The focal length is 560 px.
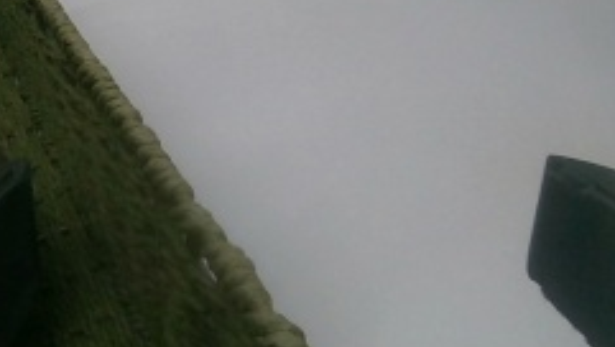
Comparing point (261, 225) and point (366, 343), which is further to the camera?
point (261, 225)

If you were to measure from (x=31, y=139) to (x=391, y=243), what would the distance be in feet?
0.612

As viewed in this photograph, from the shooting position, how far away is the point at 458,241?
0.269m

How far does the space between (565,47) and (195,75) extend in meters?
0.245

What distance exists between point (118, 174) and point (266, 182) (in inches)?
5.42

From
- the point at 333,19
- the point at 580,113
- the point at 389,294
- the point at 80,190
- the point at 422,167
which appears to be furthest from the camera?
the point at 333,19

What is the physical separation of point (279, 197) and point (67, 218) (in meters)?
0.100

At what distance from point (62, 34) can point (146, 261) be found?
0.068m

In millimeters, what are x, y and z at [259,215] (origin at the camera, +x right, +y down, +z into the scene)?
(-24, 20, 263)

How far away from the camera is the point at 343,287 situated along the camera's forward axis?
0.798 ft

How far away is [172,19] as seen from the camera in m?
0.366

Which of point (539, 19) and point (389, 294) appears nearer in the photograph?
point (389, 294)

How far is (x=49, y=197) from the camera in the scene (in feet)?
0.805

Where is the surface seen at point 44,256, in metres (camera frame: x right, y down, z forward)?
(-0.112, 0.036, 0.225)

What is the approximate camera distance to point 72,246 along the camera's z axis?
229 millimetres

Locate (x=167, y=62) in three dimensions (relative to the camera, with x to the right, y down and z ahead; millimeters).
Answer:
(-87, -69, 334)

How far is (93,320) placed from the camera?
0.209 metres

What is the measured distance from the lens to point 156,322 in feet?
0.560

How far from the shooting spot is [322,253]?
0.830 feet

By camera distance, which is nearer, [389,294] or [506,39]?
[389,294]

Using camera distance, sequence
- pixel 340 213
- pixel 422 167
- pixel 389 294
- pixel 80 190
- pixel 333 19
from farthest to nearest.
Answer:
pixel 333 19
pixel 422 167
pixel 340 213
pixel 389 294
pixel 80 190

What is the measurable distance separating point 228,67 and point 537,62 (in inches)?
7.74

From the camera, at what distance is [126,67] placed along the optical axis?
12.81 inches
